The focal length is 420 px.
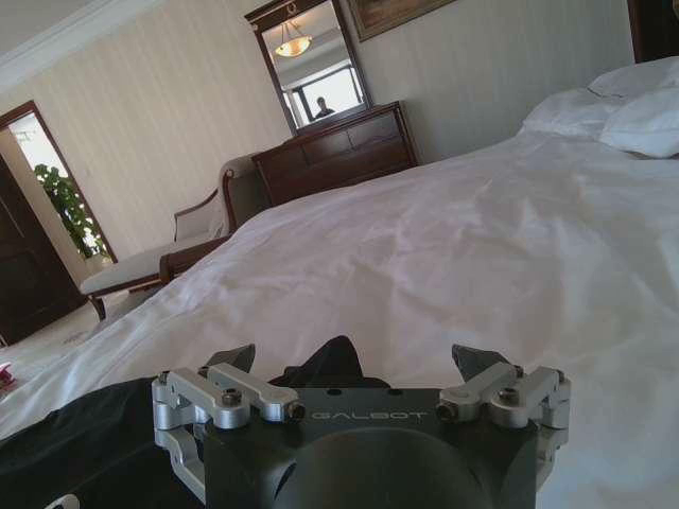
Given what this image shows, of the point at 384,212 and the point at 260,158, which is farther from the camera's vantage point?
the point at 260,158

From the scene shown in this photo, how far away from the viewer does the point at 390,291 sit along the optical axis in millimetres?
545

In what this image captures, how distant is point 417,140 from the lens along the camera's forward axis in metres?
3.306

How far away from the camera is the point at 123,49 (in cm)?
356.7

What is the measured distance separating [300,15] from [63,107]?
2464 millimetres

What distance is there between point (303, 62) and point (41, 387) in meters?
3.126

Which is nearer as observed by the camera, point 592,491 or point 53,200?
point 592,491

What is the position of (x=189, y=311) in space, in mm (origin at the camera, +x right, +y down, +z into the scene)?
(-262, 97, 749)

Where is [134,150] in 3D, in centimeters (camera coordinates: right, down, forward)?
(-188.3, -101.2, 388.4)

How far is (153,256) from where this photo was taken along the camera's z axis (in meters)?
3.637

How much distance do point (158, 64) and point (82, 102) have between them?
90.2cm

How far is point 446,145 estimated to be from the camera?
327.2cm

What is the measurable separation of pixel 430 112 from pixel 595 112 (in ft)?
7.819

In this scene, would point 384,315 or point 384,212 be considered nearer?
point 384,315

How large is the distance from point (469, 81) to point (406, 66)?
48.0cm

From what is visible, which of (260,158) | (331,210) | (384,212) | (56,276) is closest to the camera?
(384,212)

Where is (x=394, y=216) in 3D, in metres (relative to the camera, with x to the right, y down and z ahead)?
(0.122, -0.083, 0.852)

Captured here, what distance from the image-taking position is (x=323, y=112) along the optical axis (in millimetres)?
3353

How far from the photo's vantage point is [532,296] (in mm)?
423

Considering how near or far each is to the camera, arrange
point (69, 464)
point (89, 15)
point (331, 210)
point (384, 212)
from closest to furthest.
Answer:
point (69, 464) < point (384, 212) < point (331, 210) < point (89, 15)

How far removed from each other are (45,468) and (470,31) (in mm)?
3401

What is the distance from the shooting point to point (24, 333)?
4.198 m

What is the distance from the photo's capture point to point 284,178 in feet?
10.358
